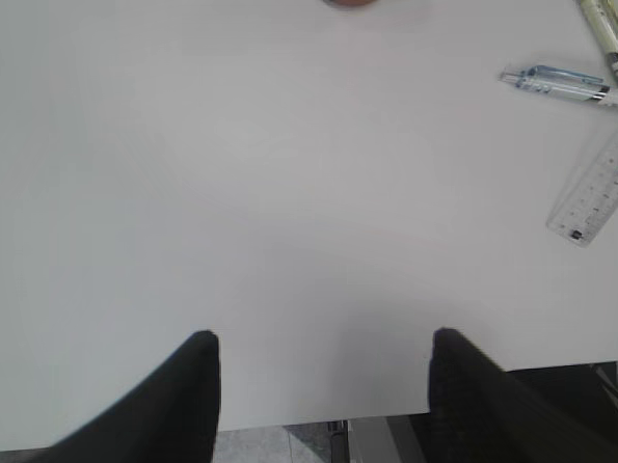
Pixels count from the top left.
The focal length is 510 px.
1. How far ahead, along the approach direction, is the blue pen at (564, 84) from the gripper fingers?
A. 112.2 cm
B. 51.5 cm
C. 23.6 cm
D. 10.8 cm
C
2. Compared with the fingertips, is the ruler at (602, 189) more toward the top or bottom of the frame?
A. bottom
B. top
B
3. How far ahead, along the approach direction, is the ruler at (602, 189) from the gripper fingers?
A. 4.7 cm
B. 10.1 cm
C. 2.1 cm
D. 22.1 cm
D
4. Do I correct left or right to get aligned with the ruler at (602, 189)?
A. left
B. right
B
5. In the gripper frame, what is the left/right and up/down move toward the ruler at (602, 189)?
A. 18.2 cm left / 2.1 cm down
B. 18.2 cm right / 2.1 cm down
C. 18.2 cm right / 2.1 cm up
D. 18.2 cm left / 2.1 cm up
B
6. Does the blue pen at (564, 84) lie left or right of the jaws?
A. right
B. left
A
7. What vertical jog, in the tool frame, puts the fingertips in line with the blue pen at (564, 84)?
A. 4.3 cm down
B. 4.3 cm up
B
